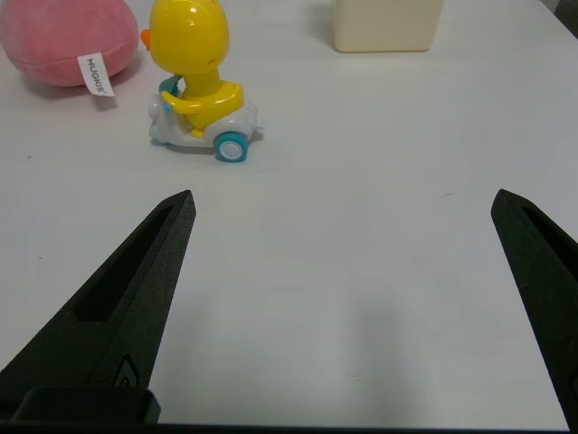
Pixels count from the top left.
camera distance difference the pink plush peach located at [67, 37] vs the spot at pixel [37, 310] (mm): 119
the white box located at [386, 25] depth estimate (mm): 415
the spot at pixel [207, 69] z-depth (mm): 268
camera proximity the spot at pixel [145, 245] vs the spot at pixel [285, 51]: spot at pixel [145, 245]
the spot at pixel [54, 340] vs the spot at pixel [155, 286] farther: spot at pixel [155, 286]
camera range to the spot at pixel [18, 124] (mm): 369
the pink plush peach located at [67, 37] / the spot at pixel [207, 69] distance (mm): 175
